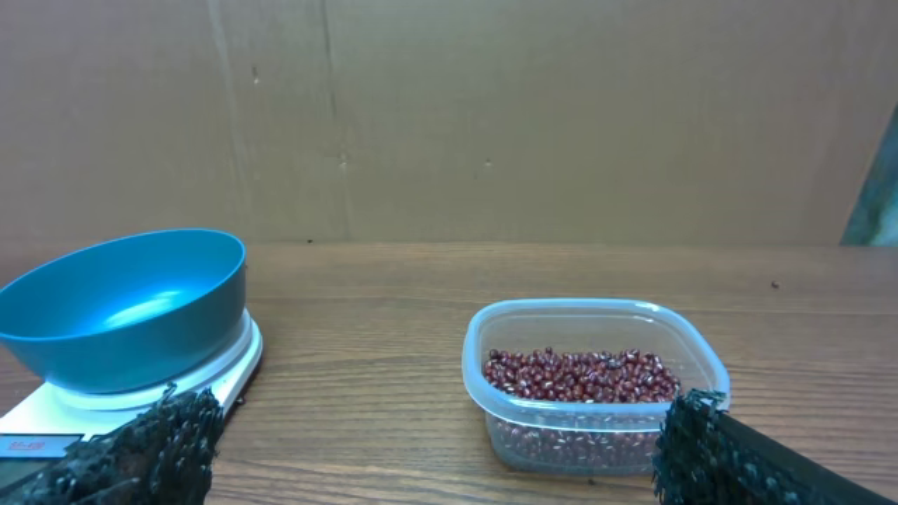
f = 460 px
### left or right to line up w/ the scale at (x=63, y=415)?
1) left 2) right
1) left

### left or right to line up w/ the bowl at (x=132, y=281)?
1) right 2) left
2) left

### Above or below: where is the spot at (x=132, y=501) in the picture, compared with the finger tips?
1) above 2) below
2) below

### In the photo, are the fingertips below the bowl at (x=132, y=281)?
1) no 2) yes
2) yes

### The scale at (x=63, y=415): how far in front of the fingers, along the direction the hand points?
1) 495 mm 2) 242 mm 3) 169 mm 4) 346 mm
3) 169 mm

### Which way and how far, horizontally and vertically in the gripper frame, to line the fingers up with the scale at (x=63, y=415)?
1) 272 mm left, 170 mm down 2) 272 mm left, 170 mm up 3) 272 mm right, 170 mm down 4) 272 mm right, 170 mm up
1) 272 mm left, 170 mm down

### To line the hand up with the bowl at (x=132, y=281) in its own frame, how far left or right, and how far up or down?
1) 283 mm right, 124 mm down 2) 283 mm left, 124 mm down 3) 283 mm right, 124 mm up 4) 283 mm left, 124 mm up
2) 283 mm left, 124 mm down

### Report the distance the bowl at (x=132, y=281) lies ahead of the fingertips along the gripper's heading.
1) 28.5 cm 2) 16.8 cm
1) 28.5 cm

